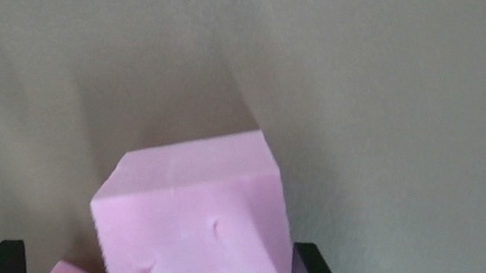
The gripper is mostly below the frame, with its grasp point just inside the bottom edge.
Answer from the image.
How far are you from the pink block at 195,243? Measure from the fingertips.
2.3 centimeters
